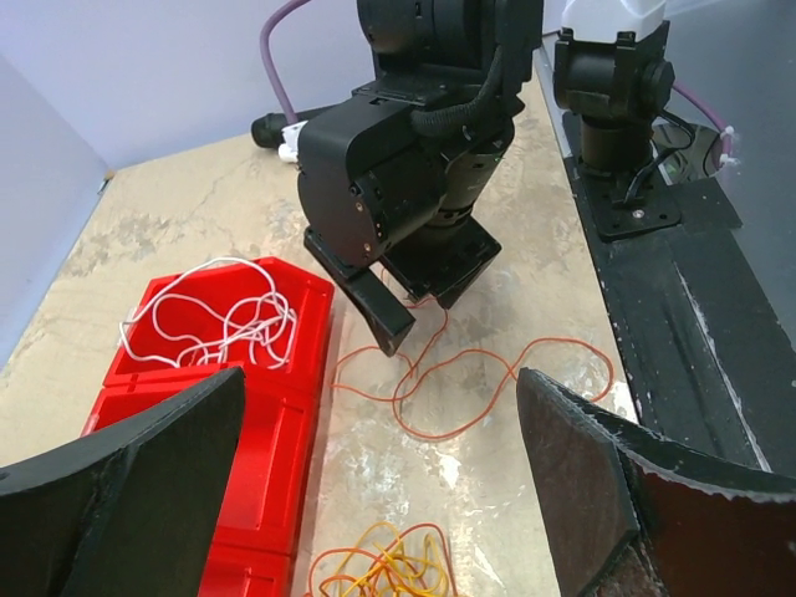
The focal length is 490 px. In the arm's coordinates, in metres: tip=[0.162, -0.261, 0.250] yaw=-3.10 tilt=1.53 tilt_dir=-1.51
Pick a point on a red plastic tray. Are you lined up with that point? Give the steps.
Red plastic tray: at (219, 286)
Where the gripper would land if lowered vertically: (502, 550)
Offset right in the picture: about -0.235 m
Offset up in the picture: about 0.237 m
Picture right, in the arm's axes = (cos(yaw), sin(yaw)) = (cos(-3.10), sin(-3.10)) = (-0.999, -0.042)
Picture up, in the arm's axes = (-sin(yaw), cos(yaw)) = (0.042, -0.999)
Move = offset right * picture right + offset up * picture up = -0.235 * (-0.999, -0.042) + 0.237 * (0.042, -0.999) = (0.245, -0.227) m
Goal = tip + move = (0.162, -0.261) + (0.245, -0.227) = (0.407, -0.488) m
Distance to move = sqrt(0.245^2 + (-0.227)^2) = 0.334 m
Lined up (within 0.02 m)? 0.334 >= 0.02, so no
